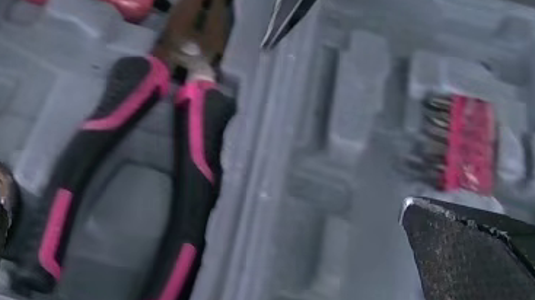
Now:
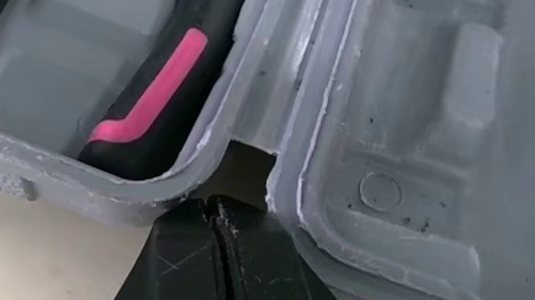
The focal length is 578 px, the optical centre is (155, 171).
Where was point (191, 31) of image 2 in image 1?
[185, 244]
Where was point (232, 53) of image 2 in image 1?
[205, 251]
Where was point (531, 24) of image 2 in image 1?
[366, 208]
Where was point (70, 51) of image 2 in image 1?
[114, 252]
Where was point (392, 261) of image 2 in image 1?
out of view
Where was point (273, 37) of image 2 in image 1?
[227, 242]
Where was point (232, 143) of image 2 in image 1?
out of view
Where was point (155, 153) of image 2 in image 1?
out of view
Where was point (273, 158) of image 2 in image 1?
out of view
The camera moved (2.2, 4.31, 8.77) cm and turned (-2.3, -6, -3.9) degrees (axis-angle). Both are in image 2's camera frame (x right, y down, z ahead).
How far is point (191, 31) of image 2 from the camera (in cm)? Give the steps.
In image 1: (185, 244)
Lens distortion: small
Without the rotation = (185, 244) rotated by (2.3, 6, 3.9) degrees = (242, 225)
Shift in y = 225 - 31 = 194 px
Pixels from centre = 225 - 171 = 54 px
Depth = (focal length * move down - pixels from centre * move ahead) / shift = (578 * 4.31 - 54 * 8.77) / 194 = (2491.18 - 473.58) / 194 = 2017.6 / 194 = 10.4 cm
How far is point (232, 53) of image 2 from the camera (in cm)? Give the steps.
In image 1: (205, 251)
Lens distortion: small
Without the rotation = (205, 251) rotated by (2.3, 6, 3.9) degrees = (261, 234)
Shift in y = 234 - 53 = 181 px
Pixels from centre = 234 - 171 = 63 px
Depth = (focal length * move down - pixels from centre * move ahead) / shift = (578 * 4.31 - 63 * 8.77) / 181 = (2491.18 - 552.51) / 181 = 1938.67 / 181 = 10.7 cm
